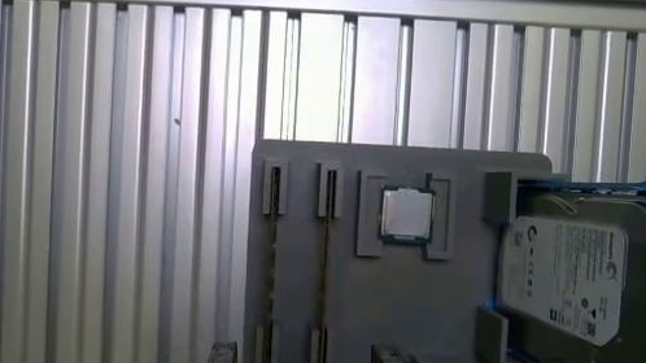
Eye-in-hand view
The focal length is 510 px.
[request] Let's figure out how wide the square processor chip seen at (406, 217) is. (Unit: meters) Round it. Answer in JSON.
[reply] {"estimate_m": 0.03}
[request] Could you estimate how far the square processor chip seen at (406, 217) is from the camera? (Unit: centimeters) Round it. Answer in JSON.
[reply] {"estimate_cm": 34}
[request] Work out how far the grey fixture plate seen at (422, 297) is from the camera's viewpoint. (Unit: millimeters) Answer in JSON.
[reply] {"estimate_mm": 352}
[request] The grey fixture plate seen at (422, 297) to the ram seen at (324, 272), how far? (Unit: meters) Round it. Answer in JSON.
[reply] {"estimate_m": 0.07}
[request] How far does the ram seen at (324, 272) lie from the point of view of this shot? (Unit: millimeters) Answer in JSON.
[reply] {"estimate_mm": 348}
